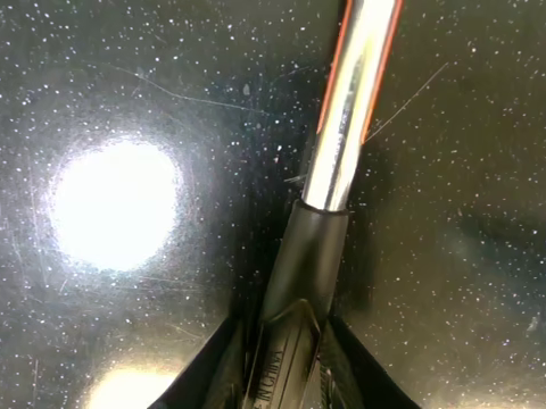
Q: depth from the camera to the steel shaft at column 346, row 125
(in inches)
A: around 3.2 inches
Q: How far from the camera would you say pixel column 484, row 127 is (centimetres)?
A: around 8.7 centimetres
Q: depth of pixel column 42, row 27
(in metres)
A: around 0.081 metres
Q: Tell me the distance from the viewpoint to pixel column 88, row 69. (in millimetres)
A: around 83 millimetres
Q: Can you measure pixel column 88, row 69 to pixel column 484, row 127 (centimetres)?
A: around 9.2 centimetres
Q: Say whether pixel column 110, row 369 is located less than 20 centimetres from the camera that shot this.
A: yes
